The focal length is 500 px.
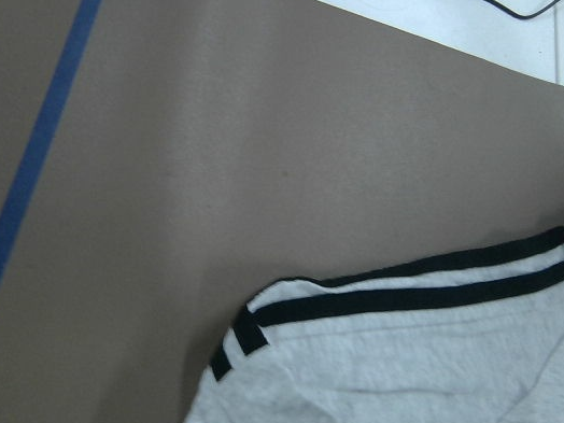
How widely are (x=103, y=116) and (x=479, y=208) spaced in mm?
219

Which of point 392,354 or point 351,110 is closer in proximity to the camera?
point 392,354

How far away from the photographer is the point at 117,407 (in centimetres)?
21.3

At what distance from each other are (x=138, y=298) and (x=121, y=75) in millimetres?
114

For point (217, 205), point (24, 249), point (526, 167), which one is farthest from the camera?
point (526, 167)

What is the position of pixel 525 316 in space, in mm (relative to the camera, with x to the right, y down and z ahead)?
(138, 60, 289)

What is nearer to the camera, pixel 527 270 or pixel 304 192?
pixel 304 192

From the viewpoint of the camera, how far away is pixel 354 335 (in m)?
0.249

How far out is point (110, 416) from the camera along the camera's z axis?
0.212m

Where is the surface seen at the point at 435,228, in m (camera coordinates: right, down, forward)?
(0.088, 0.010, 0.291)

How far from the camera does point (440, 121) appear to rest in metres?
0.311

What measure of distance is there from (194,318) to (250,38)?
0.521 feet

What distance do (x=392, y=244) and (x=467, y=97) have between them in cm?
11.6

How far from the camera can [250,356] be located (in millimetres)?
225

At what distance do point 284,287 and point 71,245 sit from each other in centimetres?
10.2

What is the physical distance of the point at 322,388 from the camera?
23.8cm

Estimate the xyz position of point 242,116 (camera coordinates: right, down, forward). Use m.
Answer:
(-0.021, -0.051, 0.270)

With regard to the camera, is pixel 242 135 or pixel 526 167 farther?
pixel 526 167

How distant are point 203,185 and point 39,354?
0.107 meters

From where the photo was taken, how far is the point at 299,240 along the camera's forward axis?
261 millimetres

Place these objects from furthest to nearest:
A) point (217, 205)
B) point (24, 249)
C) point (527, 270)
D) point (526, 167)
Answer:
point (526, 167)
point (527, 270)
point (217, 205)
point (24, 249)

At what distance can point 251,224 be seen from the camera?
0.255 metres

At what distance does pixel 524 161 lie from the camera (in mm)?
324
